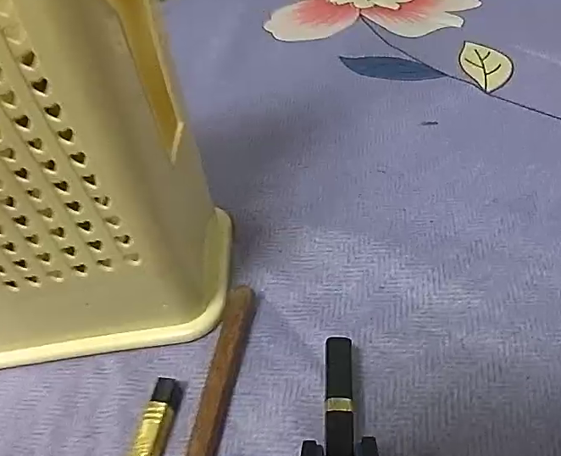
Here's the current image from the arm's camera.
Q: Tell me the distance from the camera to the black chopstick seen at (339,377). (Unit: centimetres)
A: About 13.6 centimeters
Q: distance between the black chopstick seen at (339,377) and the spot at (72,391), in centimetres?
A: About 9.1 centimeters
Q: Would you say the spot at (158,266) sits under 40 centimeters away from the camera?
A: Yes
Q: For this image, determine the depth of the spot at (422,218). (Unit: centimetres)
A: About 18.3 centimeters
